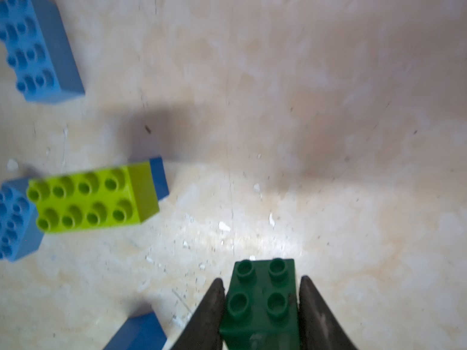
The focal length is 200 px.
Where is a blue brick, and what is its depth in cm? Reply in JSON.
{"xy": [138, 342], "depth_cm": 17.0}
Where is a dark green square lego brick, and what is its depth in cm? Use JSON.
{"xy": [258, 328], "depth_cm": 7.3}
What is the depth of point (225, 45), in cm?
14.7
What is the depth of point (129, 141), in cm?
16.7
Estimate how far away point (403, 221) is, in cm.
15.6
